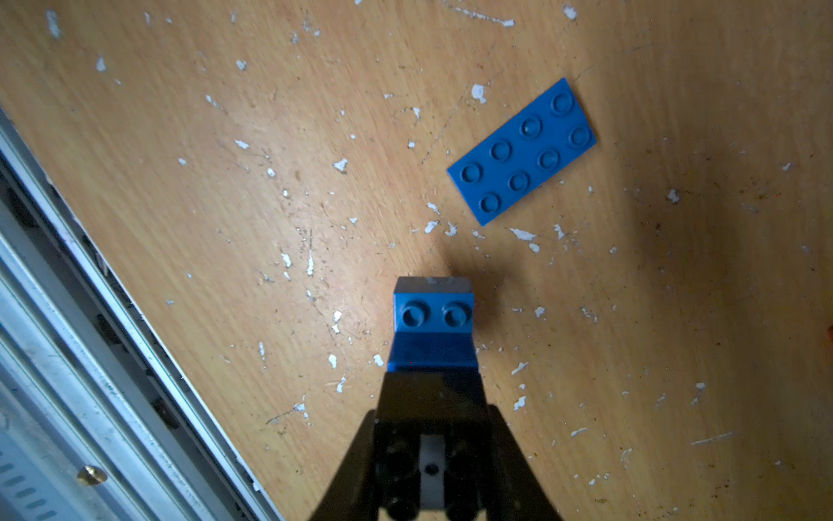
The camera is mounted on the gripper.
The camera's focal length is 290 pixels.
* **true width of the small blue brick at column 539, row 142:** 31 mm
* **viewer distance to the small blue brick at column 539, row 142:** 132 mm
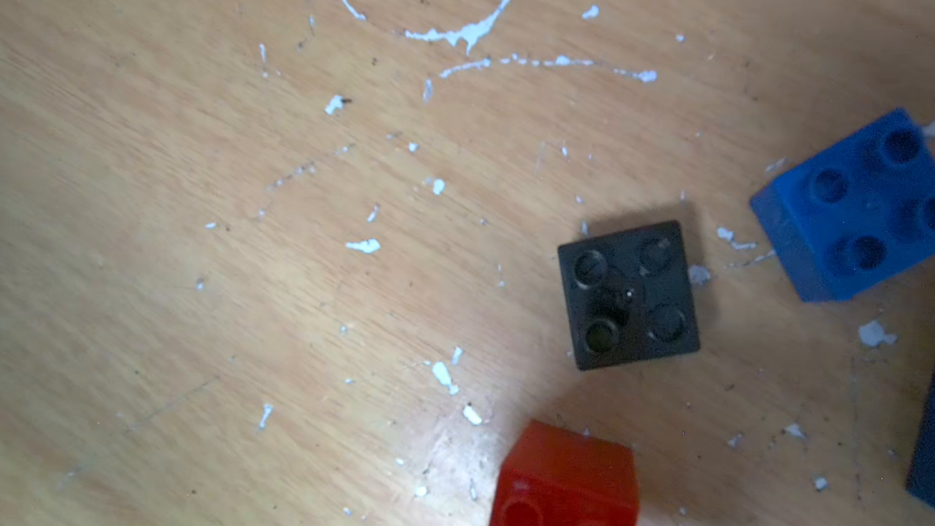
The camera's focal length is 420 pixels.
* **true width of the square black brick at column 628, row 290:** 31 mm
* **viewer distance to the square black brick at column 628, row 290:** 105 mm
